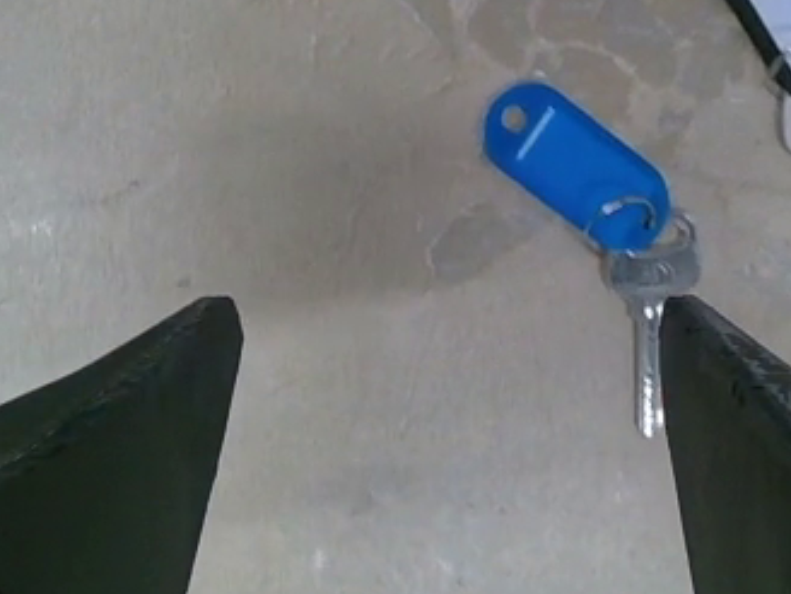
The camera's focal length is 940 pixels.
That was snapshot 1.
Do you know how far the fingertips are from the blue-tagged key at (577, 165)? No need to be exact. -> Looks like 7 cm.
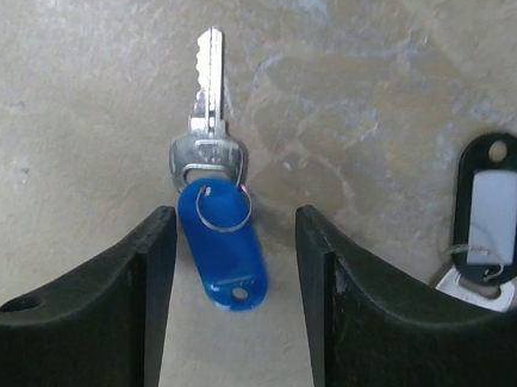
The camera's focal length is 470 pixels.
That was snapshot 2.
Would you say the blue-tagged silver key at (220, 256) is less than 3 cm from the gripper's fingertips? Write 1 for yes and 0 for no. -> 1
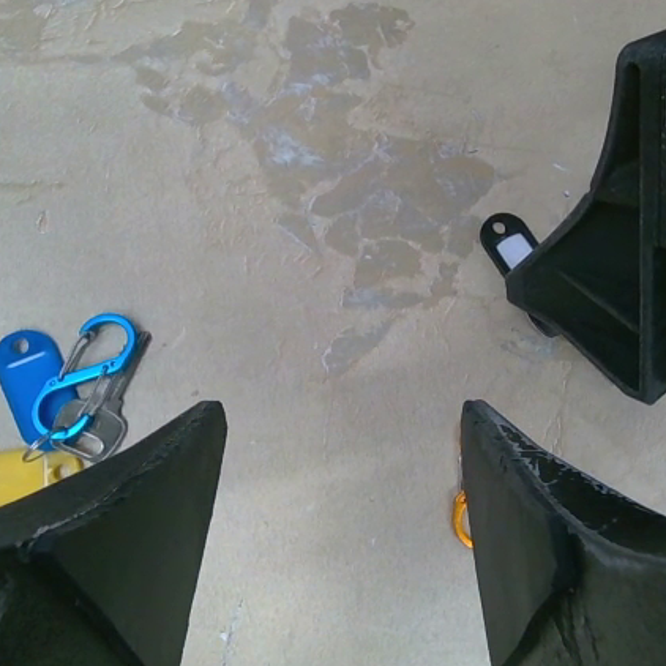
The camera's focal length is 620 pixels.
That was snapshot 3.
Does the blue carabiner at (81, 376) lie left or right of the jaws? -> Left, I think.
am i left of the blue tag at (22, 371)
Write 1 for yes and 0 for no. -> 0
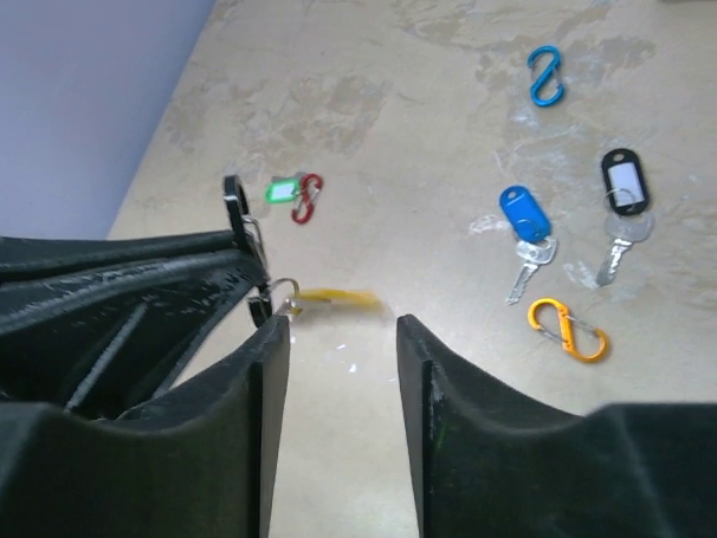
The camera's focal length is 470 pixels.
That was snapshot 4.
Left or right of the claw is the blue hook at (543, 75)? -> Going by the photo, right.
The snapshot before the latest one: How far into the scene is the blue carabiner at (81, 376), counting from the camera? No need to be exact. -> Estimated at 23 cm.
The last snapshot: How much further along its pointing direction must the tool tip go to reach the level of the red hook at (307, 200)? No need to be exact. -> 26 cm ahead.
